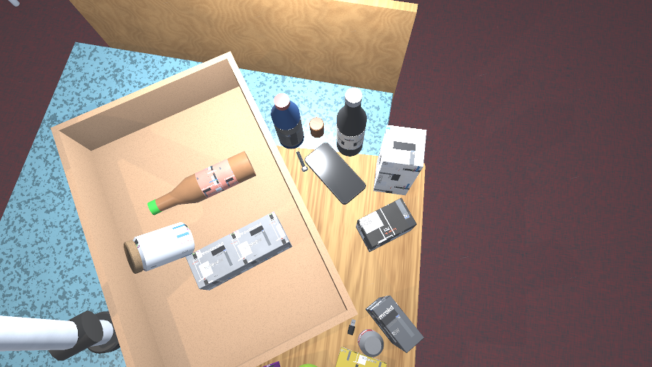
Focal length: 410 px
From the viewpoint of this photo, the box near column 399, row 159 is seventy-three centimetres away.
The camera is separated from the spot at column 642, row 223 by one hundred fifty-seven centimetres.
The distance from the spot at column 201, row 329 to the bottle near column 351, row 124 is fifty-one centimetres.
The bottle near column 351, row 124 sits eighty centimetres from the camera.
The spot at column 201, row 329 sits eighty-four centimetres from the camera.
